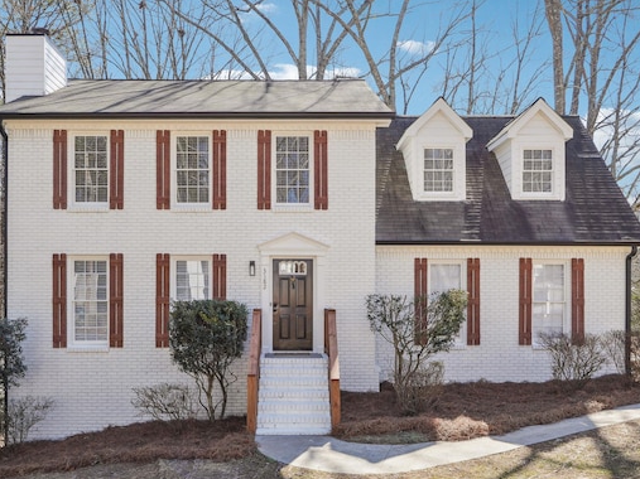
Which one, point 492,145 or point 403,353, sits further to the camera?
point 492,145

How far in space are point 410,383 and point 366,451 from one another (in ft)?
7.68

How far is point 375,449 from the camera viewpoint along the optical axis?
28.7ft

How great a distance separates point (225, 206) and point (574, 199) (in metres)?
8.68

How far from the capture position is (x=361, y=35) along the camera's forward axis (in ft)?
72.2

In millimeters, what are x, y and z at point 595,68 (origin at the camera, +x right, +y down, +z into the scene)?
(11222, -6998, 22086)

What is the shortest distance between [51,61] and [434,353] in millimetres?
11671

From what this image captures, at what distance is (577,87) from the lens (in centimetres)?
2177

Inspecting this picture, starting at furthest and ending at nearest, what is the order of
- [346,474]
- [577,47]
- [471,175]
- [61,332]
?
[577,47] > [471,175] > [61,332] > [346,474]

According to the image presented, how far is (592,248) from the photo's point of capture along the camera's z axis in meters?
12.8

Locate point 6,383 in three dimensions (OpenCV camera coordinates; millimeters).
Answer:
(-6400, 2952, 10694)

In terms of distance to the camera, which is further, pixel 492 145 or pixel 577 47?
pixel 577 47

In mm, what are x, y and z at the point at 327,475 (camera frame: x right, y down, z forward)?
(103, 3391, 7727)

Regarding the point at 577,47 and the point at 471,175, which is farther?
the point at 577,47

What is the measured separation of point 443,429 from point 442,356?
10.8 ft

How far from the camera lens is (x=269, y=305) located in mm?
11820

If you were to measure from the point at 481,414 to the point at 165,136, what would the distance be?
8.67 m

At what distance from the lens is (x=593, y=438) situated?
8919mm

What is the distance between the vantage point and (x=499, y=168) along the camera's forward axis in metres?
14.2

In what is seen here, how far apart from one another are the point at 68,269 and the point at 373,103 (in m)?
7.74

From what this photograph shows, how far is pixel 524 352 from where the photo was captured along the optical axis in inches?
500

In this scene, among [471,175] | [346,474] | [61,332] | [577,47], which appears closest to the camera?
[346,474]

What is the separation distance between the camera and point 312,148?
468 inches
